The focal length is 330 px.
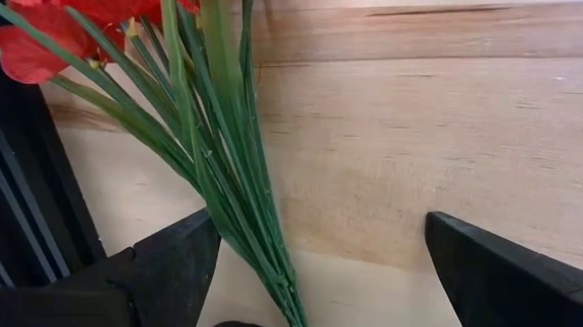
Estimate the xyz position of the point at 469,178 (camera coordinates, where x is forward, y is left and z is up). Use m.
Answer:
(0.098, -0.054, -0.005)

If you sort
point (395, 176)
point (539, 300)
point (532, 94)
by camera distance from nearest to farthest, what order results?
point (539, 300) → point (532, 94) → point (395, 176)

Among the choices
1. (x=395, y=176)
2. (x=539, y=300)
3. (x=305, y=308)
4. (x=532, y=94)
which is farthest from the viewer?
(x=305, y=308)

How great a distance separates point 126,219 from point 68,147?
0.043 m

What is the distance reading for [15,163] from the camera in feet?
0.454

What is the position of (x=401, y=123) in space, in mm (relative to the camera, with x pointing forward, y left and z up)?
(98, -33, 12)

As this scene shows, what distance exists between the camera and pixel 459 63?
0.280ft

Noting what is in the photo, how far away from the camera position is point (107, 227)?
176mm

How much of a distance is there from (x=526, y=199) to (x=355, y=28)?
7.1 centimetres

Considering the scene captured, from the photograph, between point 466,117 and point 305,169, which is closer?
point 466,117

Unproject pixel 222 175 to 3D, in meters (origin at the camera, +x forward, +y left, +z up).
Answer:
(0.111, 0.023, -0.004)

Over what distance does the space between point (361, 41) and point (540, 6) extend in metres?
0.042

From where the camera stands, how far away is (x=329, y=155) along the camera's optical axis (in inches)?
4.36

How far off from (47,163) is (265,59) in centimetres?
11.4

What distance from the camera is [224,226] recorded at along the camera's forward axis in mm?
112

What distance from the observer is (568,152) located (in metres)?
0.085

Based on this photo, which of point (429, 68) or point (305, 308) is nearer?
point (429, 68)

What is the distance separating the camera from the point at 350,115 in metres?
0.102

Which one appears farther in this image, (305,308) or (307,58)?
(305,308)

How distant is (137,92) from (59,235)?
0.087m

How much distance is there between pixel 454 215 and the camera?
0.343 feet

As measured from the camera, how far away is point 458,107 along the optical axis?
0.296 feet
